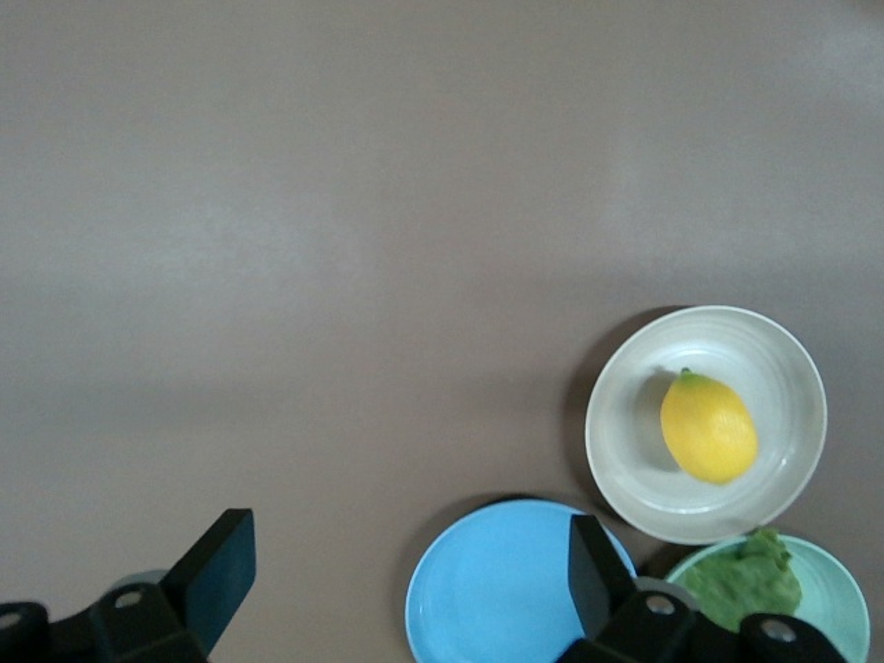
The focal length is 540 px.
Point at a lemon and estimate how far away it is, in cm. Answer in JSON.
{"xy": [710, 435], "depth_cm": 38.1}
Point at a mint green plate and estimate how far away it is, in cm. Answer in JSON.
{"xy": [833, 604], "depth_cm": 46.0}
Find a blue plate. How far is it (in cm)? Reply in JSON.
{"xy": [489, 597], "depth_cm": 45.7}
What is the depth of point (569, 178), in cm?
42.2
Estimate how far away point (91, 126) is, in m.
0.407
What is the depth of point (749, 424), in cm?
38.7
